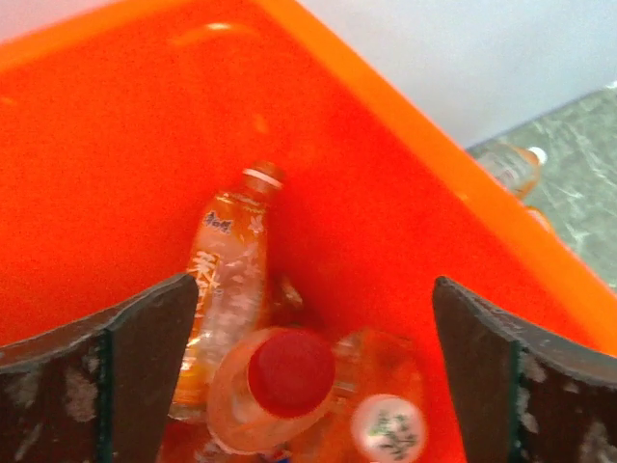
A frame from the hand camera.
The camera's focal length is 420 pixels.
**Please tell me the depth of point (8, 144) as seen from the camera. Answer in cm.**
Roughly 23.0 centimetres

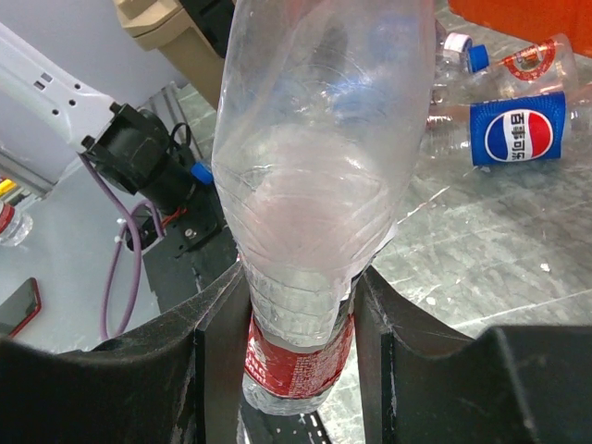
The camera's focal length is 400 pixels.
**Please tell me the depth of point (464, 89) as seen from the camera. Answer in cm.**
Roughly 38.5 centimetres

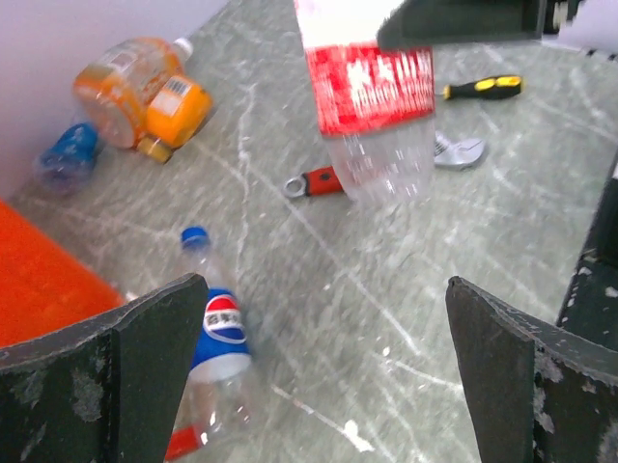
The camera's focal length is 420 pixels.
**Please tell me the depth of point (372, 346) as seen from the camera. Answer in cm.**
Roughly 41.5 centimetres

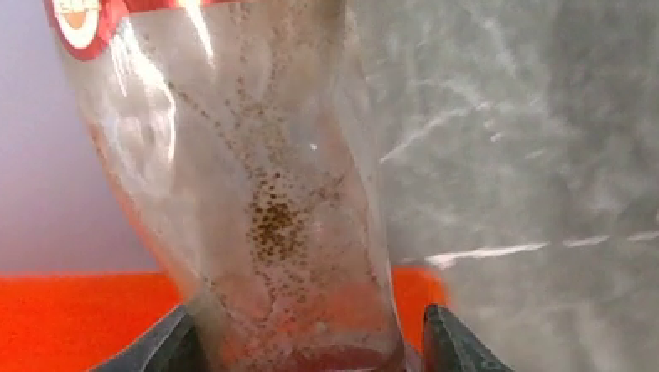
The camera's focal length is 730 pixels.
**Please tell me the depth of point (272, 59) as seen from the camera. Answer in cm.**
Roughly 9.4 centimetres

